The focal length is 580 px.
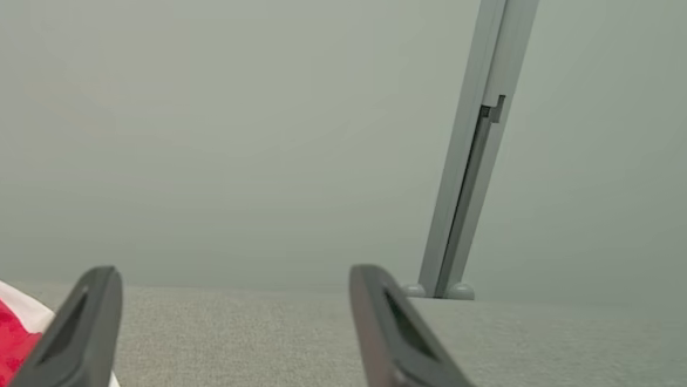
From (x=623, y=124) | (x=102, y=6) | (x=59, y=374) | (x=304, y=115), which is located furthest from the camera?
(x=623, y=124)

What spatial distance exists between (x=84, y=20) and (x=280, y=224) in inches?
12.94

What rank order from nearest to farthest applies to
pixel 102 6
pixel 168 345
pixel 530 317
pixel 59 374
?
pixel 59 374
pixel 168 345
pixel 530 317
pixel 102 6

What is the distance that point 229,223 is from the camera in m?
0.707

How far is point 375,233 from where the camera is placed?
75.8 cm

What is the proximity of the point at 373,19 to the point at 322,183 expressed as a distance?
0.653 ft

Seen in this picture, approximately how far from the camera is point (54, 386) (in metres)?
0.072

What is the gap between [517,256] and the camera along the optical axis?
32.41 inches

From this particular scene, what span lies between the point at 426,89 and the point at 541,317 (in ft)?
1.021

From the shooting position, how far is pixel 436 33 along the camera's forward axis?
26.97 inches

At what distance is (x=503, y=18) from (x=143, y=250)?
20.03 inches

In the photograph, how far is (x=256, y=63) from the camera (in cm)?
64.8

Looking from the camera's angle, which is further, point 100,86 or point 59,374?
point 100,86

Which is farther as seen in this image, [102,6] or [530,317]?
[102,6]

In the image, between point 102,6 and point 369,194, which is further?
point 369,194

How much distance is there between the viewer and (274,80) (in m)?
0.659

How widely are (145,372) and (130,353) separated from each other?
2.2cm

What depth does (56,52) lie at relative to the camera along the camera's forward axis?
0.590m

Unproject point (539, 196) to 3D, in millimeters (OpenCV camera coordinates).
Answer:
(249, 6, 796)

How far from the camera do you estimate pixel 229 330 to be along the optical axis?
1.297 ft

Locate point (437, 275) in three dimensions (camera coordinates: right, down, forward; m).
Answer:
(0.124, 0.112, 0.813)

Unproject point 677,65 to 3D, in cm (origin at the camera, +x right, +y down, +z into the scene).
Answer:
(39.8, -15.4, 76.5)
